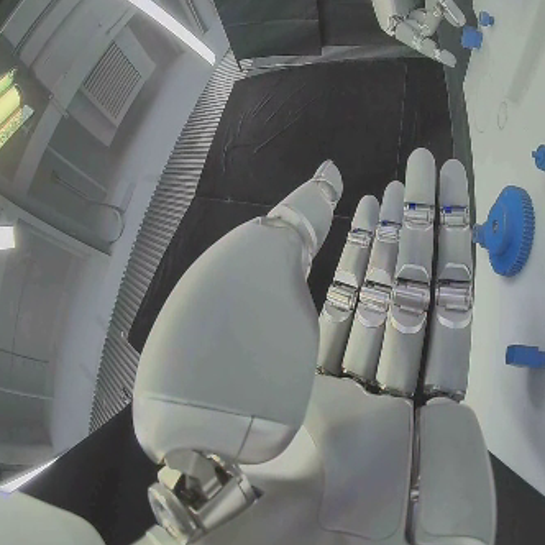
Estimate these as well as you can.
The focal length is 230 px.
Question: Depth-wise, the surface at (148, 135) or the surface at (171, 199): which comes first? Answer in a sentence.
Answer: Out of the surface at (148, 135) and the surface at (171, 199), closest to the camera is the surface at (171, 199).

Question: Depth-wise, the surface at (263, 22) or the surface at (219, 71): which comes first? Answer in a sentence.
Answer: Out of the surface at (263, 22) and the surface at (219, 71), closest to the camera is the surface at (263, 22).

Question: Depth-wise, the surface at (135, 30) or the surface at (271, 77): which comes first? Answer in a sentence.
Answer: Out of the surface at (135, 30) and the surface at (271, 77), closest to the camera is the surface at (271, 77).

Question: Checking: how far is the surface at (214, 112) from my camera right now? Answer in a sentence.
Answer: The distance between the camera and the surface at (214, 112) comes out to 4.7 feet.

